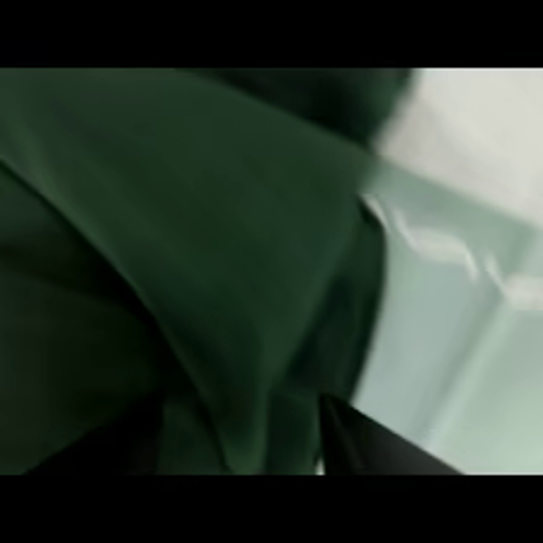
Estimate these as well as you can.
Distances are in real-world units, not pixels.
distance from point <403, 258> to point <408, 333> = 28 mm
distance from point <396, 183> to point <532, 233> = 47 mm
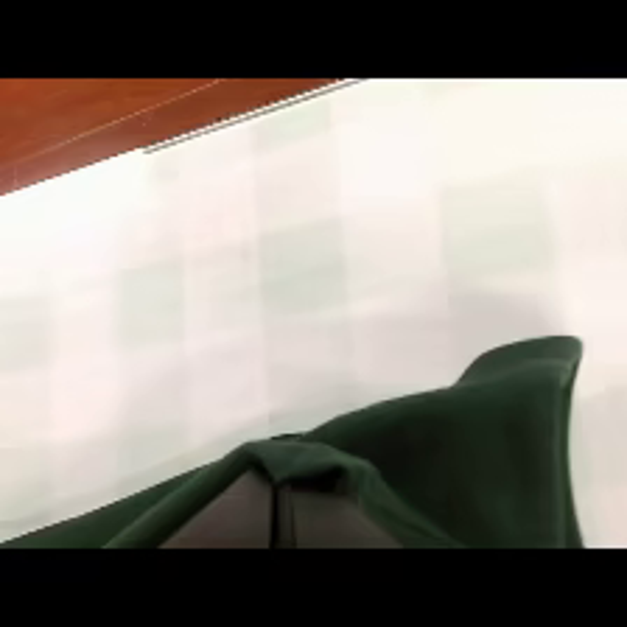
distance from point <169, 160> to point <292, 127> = 67 mm
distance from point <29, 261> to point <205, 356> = 128 mm
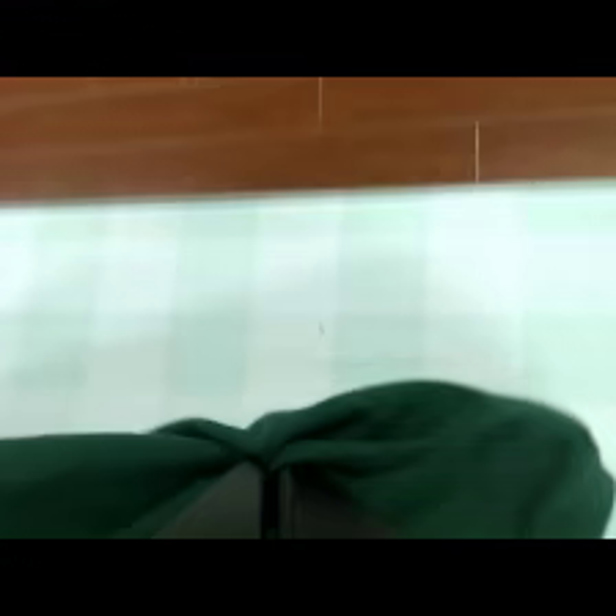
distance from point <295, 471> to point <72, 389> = 172 mm
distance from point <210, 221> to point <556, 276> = 164 mm
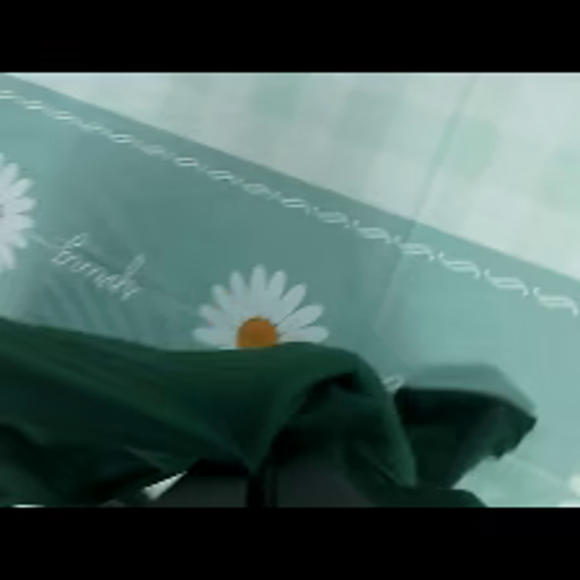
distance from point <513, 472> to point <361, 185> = 246 mm
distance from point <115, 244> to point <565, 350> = 380 mm
